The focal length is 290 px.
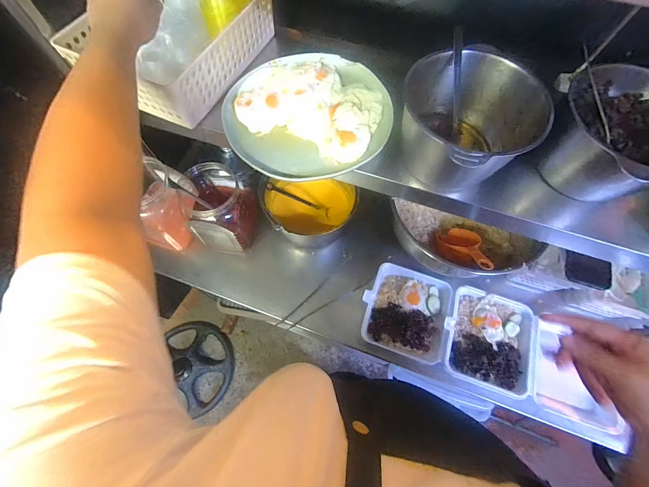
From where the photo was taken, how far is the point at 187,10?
51.7 cm

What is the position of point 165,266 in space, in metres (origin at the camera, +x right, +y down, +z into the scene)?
(-0.369, 0.054, 0.665)

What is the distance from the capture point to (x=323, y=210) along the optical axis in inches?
27.48

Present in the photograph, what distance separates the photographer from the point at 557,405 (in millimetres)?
546

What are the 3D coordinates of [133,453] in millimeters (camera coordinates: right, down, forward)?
(-92, 101, 138)

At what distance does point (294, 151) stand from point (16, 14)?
403 mm

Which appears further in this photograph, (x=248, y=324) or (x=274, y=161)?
(x=248, y=324)

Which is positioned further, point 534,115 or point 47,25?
point 47,25

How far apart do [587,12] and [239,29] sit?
487 mm

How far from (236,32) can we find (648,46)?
744mm

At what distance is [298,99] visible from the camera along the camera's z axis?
45.1 cm

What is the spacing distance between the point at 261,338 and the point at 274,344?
7.0cm

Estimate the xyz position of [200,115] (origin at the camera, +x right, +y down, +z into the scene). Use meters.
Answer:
(-0.196, -0.203, 0.452)

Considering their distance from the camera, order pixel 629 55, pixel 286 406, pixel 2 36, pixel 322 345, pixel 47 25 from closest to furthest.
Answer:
pixel 286 406 < pixel 47 25 < pixel 2 36 < pixel 629 55 < pixel 322 345

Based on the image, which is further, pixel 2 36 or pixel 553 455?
pixel 553 455

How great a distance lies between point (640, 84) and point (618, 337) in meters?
0.34

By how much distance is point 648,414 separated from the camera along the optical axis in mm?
266

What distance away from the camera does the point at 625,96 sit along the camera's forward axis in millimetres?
390

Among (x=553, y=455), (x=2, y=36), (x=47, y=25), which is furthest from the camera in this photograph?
(x=553, y=455)

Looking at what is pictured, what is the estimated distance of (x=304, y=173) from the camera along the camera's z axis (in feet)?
1.39

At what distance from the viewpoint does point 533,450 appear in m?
0.69

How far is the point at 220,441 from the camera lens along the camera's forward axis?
182 mm

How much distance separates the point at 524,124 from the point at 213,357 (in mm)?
1405
